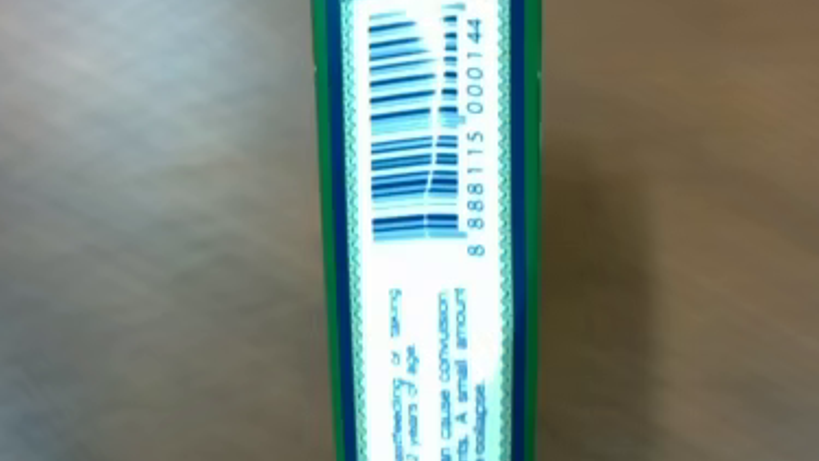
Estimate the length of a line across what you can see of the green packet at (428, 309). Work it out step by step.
Physical size ≈ 2.1 cm
Endpoints: (328, 309), (536, 309)
Size in pixels = 536 - 328 = 208 px
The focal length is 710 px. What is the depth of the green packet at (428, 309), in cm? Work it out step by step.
Distance = focal length * physical size / size in pixels = 710 * 2.1 / 208 = 7.2 cm
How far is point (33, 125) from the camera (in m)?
0.134
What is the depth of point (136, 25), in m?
0.132
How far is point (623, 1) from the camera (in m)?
0.127
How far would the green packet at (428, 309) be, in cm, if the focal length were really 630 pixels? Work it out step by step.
Distance = focal length * physical size / size in pixels = 630 * 2.1 / 208 = 6.4 cm
